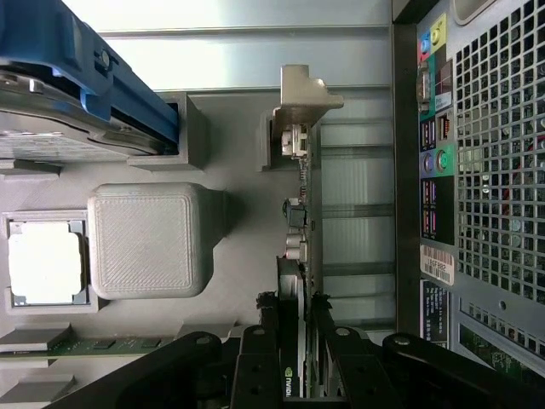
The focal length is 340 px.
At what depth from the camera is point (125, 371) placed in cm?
8.4

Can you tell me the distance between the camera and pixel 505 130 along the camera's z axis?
0.136 m

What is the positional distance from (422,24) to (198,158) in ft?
0.512

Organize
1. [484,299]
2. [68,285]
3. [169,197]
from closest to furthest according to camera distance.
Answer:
[169,197]
[484,299]
[68,285]

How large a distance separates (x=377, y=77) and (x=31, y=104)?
0.651 ft

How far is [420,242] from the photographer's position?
211 mm

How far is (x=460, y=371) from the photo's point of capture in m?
0.085

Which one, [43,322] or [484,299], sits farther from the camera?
[43,322]

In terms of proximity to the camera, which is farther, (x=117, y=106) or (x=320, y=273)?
(x=320, y=273)

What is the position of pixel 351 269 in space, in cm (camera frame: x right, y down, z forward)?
(5.4, 4.2, 22.8)

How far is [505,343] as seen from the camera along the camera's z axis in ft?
0.500

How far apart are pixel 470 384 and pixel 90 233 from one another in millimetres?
99

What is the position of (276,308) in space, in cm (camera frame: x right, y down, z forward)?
(0.2, 4.1, 13.6)

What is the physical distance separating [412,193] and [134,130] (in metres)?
0.164

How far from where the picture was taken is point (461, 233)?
169 millimetres

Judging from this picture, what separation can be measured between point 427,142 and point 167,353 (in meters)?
0.180

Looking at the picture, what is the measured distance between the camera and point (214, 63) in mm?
220

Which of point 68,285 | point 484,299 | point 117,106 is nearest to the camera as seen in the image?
point 117,106

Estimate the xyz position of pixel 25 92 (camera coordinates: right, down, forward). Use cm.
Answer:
(-5.9, -2.8, 7.9)

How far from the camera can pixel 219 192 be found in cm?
20.0

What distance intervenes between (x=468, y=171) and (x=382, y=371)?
120 mm

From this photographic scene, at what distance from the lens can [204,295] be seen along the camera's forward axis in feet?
0.728
